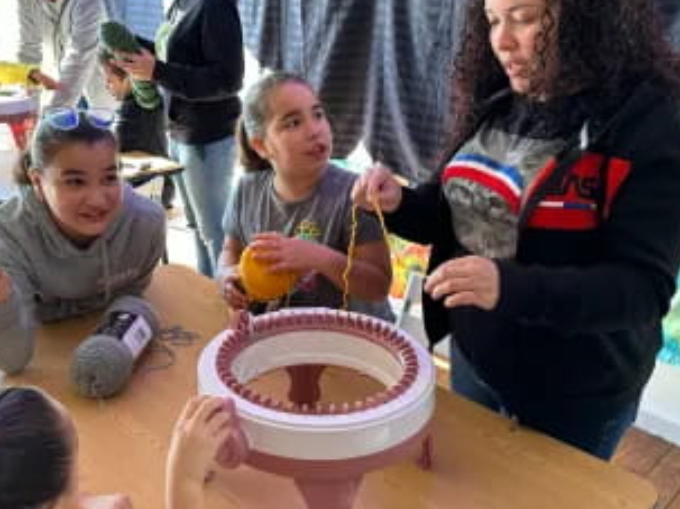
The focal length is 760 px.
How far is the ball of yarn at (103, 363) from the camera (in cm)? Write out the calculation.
Opposite edges: (71, 367), (135, 367)
Actual span ≈ 10.2 cm
Apparent span = 135 − 71 = 64 px
Depth = focal length × actual span ÷ apparent span = 760 × 10.2 ÷ 64 = 121.1 cm
